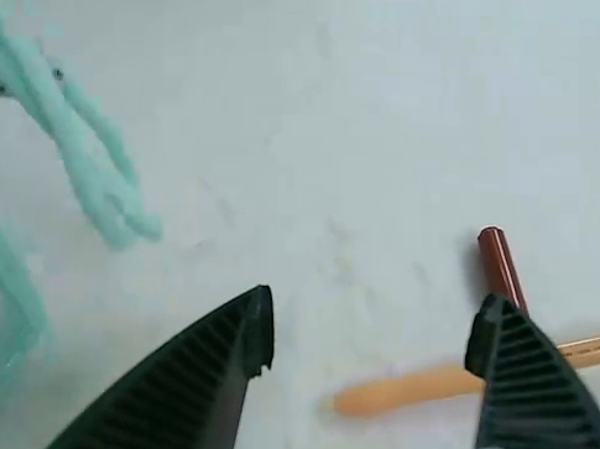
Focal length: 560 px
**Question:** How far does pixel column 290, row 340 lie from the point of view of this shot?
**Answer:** 23.7 centimetres

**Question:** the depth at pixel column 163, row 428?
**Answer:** 8.9 centimetres

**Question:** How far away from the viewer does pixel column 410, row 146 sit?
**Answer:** 30.1 centimetres

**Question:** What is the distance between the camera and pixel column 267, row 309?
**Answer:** 12.5 centimetres

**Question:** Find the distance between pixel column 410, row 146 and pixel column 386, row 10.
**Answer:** 11.8 centimetres

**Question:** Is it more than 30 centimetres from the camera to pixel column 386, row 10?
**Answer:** Yep

